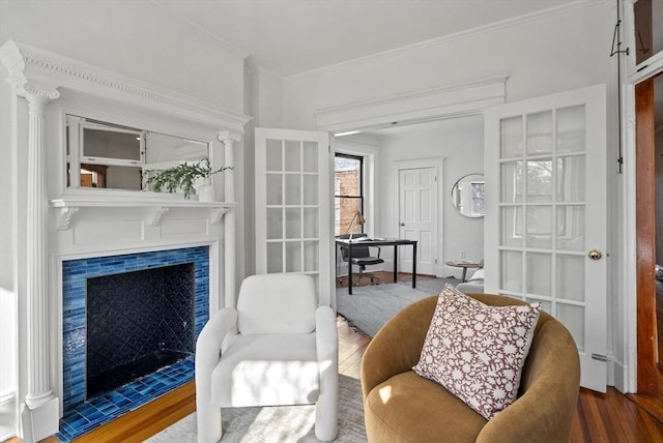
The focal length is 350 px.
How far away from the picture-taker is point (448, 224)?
6.30m

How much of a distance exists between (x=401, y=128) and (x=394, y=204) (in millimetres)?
1463

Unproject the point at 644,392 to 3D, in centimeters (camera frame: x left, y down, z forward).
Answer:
(-201, 110, 225)

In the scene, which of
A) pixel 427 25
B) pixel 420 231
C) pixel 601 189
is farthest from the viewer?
pixel 420 231

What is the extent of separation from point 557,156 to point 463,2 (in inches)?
50.2

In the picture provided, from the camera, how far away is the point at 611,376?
2.38 m

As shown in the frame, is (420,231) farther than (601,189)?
Yes

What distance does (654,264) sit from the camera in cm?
221

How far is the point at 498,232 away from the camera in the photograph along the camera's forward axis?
2.69 meters

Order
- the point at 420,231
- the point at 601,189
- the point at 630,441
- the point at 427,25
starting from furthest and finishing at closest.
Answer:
the point at 420,231 > the point at 427,25 > the point at 601,189 > the point at 630,441

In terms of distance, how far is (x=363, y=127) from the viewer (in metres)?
3.44

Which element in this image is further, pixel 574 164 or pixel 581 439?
pixel 574 164

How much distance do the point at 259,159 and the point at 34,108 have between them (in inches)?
68.6

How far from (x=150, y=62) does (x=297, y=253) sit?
2015 millimetres

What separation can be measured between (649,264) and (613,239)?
237 millimetres

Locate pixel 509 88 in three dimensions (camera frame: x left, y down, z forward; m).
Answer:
(-1.37, -1.03, 2.71)

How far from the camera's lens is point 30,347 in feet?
6.02

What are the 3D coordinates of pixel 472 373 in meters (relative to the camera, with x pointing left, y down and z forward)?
(-0.57, 0.61, 1.40)

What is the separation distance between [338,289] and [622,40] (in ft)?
13.9

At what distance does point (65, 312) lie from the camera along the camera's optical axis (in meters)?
2.06

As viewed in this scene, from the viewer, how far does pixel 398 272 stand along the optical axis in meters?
6.78

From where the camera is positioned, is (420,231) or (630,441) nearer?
(630,441)

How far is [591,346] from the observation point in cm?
233
